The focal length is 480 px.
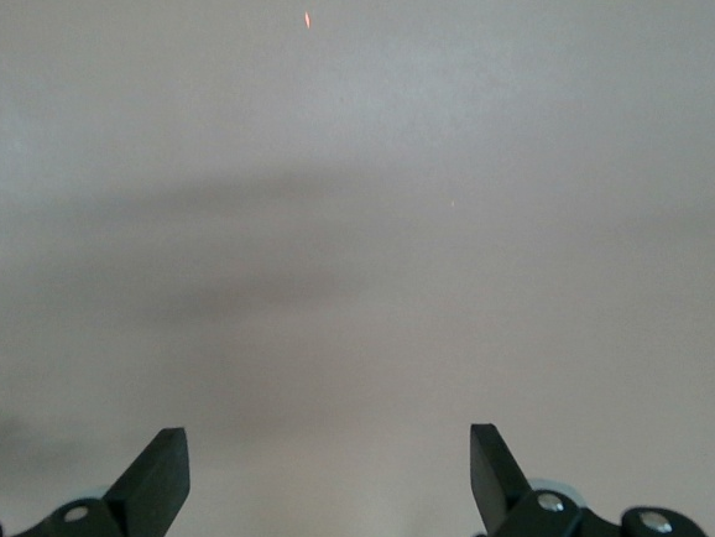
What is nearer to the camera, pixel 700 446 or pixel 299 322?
pixel 299 322

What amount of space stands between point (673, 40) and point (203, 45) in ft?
1.511

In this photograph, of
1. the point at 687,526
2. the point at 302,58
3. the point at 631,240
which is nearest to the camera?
the point at 687,526

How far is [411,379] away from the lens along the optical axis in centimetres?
55.5

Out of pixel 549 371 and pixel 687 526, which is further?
pixel 549 371

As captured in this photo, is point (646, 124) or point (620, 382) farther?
point (620, 382)

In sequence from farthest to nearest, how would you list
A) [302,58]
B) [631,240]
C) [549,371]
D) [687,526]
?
[549,371], [631,240], [302,58], [687,526]

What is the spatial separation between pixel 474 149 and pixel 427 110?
6.2 cm

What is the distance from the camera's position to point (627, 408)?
576 mm

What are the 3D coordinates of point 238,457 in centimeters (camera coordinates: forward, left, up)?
(57.6, 14.3, -22.5)

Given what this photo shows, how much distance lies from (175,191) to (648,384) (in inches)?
22.94

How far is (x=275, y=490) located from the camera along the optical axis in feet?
1.936

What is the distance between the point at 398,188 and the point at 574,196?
0.616 feet

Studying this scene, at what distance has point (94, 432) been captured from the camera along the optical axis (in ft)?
1.836

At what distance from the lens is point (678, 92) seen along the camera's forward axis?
18.76 inches

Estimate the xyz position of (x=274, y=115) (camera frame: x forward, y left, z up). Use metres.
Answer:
(0.471, 0.083, 0.151)

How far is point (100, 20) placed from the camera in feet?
1.452

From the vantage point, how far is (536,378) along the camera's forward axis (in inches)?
22.05

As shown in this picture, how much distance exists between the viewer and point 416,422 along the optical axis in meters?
0.571

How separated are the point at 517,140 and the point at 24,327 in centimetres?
56.4

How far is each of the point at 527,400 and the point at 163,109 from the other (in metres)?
0.512

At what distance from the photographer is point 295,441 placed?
57.2cm

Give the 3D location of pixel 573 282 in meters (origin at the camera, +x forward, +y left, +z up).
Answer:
(0.530, -0.240, -0.016)
